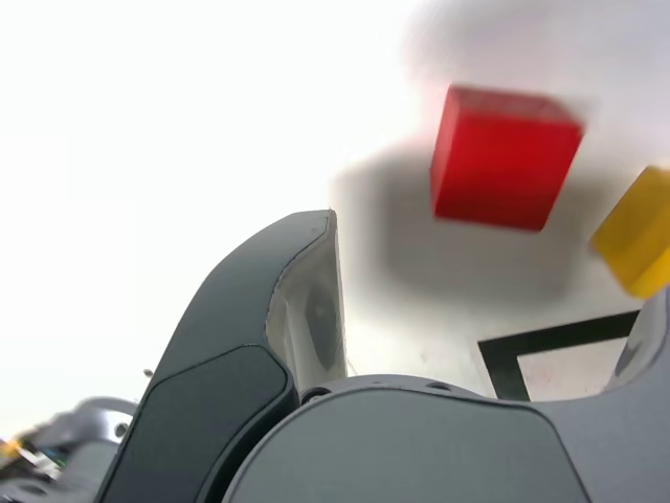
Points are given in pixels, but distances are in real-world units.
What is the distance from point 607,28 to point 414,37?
2.64 inches

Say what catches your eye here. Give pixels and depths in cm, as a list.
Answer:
- red cube (503, 158): 13.6 cm
- yellow cube (639, 236): 16.2 cm

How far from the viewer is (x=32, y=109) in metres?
0.196

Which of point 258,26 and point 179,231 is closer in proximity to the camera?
point 258,26

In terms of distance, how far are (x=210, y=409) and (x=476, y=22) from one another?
154 millimetres

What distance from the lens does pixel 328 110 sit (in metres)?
0.174

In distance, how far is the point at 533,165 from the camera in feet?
0.445

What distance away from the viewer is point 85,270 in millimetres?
253

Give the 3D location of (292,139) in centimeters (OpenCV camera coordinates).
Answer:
(-1.8, -5.1, 18.4)

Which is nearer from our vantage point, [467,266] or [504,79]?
[504,79]

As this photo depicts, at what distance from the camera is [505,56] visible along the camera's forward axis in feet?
0.499

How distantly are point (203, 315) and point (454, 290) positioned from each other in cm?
16.3

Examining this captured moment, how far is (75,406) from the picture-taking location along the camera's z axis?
0.346 m

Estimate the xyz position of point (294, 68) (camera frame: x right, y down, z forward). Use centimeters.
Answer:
(-1.5, -7.5, 16.7)

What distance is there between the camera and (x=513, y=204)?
0.477 feet

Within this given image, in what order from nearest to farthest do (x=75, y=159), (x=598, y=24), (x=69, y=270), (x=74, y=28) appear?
1. (x=598, y=24)
2. (x=74, y=28)
3. (x=75, y=159)
4. (x=69, y=270)

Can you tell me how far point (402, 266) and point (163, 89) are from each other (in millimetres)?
141

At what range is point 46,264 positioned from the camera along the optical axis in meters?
0.256
